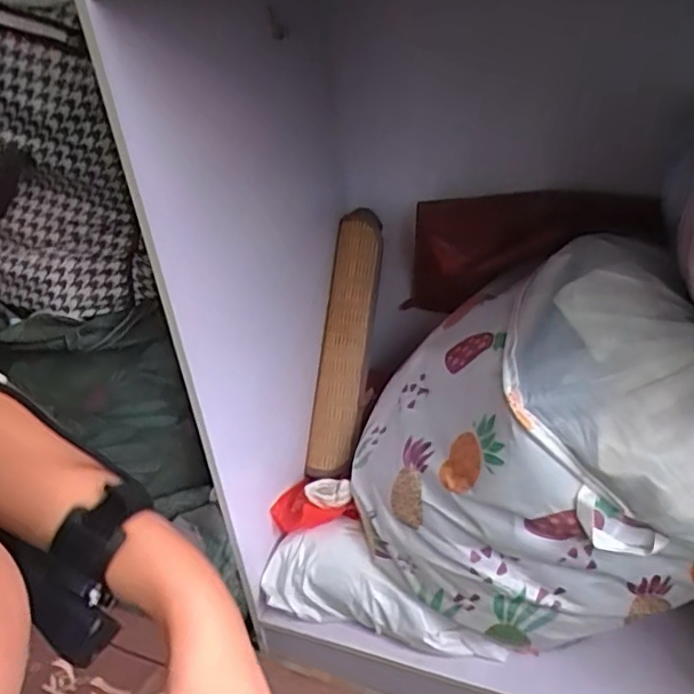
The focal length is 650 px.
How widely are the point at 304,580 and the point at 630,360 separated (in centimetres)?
61.1

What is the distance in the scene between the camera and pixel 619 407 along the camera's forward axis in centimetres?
72.4

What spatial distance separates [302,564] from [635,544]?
50.8 cm

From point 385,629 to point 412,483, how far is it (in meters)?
0.258

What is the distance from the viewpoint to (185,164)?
1.224 m

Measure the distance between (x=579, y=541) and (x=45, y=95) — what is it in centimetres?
82.8

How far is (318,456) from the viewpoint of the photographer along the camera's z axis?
1170mm

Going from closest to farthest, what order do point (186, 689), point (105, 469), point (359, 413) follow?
point (186, 689) → point (105, 469) → point (359, 413)

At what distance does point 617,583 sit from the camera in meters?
0.840

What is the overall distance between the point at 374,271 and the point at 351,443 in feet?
1.043

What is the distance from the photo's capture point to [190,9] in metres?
1.148

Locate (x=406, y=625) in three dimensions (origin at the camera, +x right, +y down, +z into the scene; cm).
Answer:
(8.9, 41.9, 98.2)

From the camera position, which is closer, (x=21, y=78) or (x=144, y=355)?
(x=21, y=78)

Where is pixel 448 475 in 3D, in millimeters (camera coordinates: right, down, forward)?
(134, 169, 862)

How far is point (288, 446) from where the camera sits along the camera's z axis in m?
1.184

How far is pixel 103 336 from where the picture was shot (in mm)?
917

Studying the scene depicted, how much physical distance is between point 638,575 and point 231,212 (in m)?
0.910

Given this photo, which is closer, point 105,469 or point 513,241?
point 105,469

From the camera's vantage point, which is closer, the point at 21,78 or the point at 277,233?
the point at 21,78

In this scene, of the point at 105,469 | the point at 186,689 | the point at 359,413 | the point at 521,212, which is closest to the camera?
the point at 186,689

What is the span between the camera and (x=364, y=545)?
102.9 cm

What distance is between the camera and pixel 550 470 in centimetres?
75.0

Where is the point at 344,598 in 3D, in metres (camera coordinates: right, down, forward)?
(-0.004, 0.393, 1.020)
